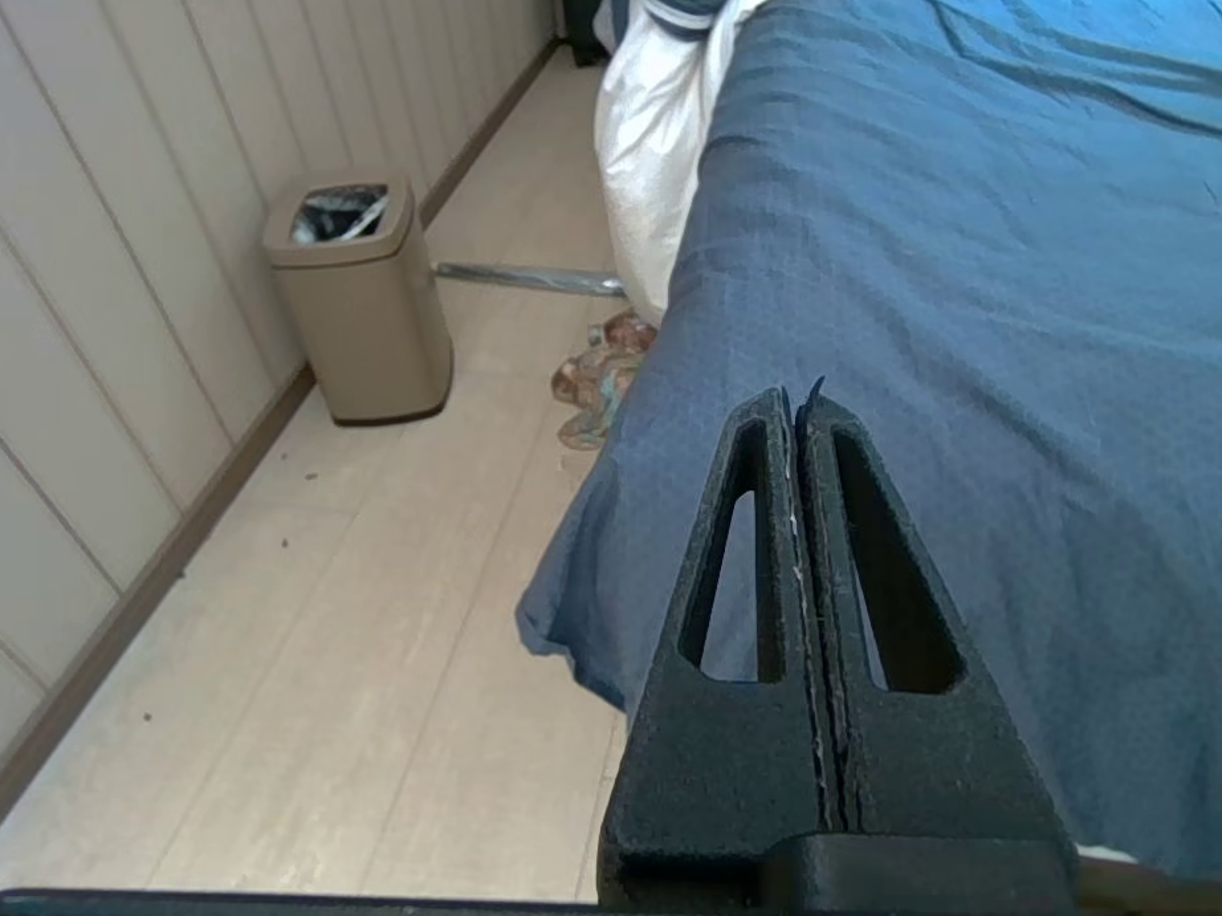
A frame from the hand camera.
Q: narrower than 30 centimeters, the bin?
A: yes
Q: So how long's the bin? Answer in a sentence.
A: I make the bin about 37.6 centimeters.
